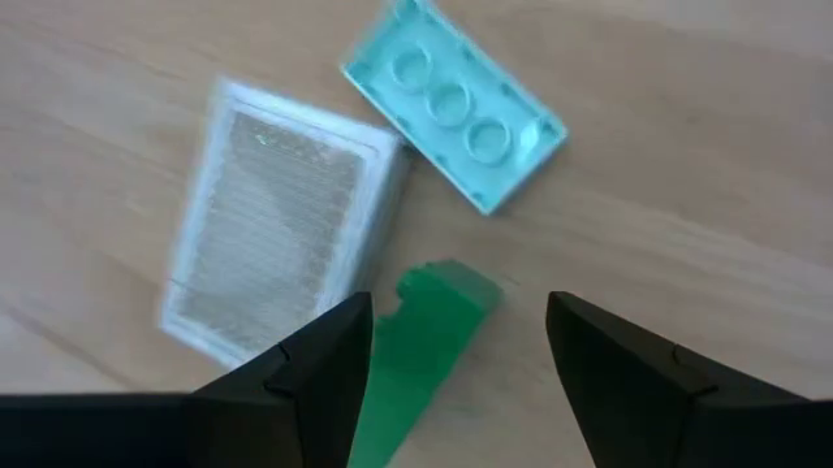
Input: After a horizontal flip of the picture, which one should I tell a viewer is the rightmost, the white card at (280, 234) or the green brick at (423, 341)?
[1] the white card
[2] the green brick
Output: [1]
Input: In which direction, rightward or leftward from the camera, would a sideways sweep of the white card at (280, 234) bring it into contact with the green brick at (423, 341)?
[1] leftward
[2] rightward
Output: [2]
